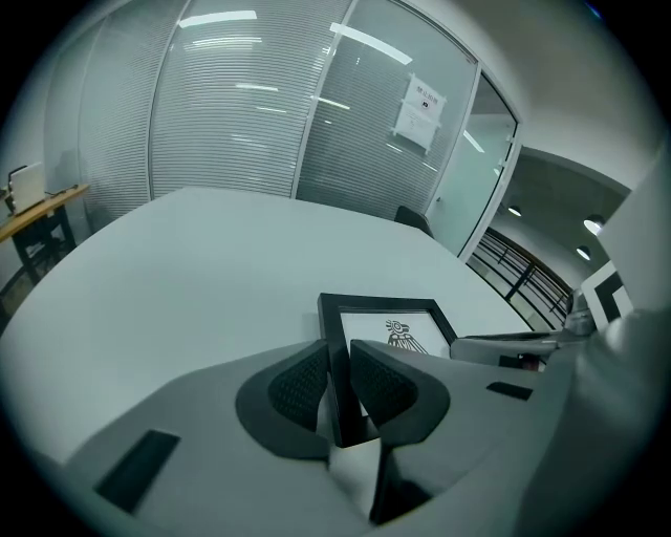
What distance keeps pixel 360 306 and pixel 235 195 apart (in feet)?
1.788

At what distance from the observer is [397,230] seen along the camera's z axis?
58.7 centimetres

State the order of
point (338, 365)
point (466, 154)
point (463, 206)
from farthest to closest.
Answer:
point (463, 206), point (466, 154), point (338, 365)

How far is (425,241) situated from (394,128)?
0.952 metres

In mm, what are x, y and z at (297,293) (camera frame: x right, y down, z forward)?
(-50, 34, 198)

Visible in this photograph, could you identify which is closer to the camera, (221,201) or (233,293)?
(233,293)

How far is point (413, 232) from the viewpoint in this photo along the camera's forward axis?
2.120ft

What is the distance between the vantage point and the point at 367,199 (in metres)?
1.189

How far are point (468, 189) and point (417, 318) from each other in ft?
6.896

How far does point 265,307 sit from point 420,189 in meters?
1.522

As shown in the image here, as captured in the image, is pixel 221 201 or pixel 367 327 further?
pixel 221 201

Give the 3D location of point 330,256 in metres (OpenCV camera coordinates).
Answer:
(-0.010, -0.019, 0.292)

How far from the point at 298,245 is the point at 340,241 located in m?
0.103

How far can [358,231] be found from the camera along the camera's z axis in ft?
1.451

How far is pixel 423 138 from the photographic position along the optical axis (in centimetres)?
95.2

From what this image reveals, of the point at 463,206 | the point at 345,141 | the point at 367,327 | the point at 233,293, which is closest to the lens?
the point at 367,327

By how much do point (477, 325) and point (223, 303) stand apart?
0.407 metres

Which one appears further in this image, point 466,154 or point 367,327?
point 466,154

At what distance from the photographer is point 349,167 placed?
1.016 m

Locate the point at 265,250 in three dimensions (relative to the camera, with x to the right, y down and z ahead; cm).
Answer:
(-11.9, -2.8, 25.4)

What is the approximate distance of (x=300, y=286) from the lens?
0.208 meters

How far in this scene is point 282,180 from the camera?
0.979 meters

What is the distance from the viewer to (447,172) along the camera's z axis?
1.141 metres
